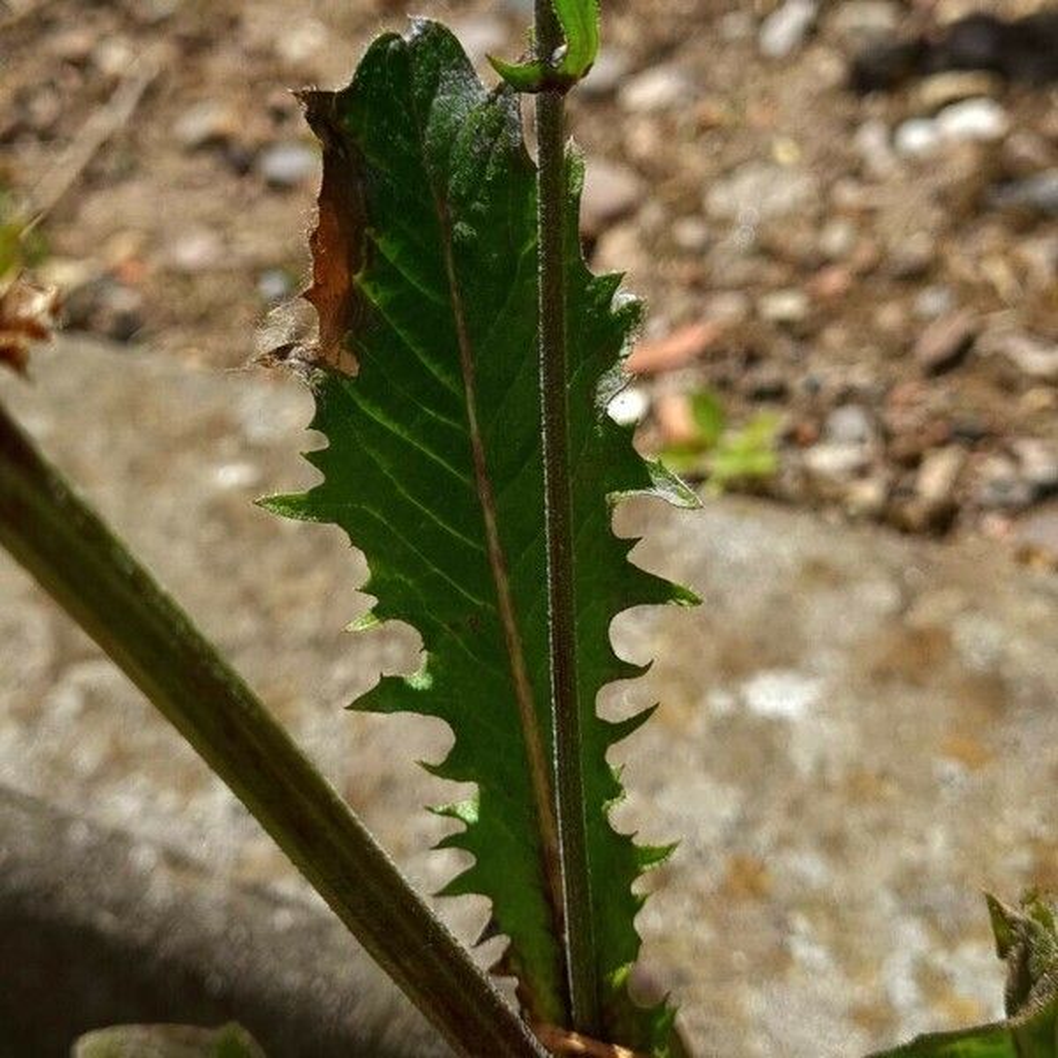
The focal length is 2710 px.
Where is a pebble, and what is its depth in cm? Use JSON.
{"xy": [760, 193], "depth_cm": 48.5}
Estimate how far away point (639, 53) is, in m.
0.53
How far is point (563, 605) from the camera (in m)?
0.20
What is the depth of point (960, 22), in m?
0.50
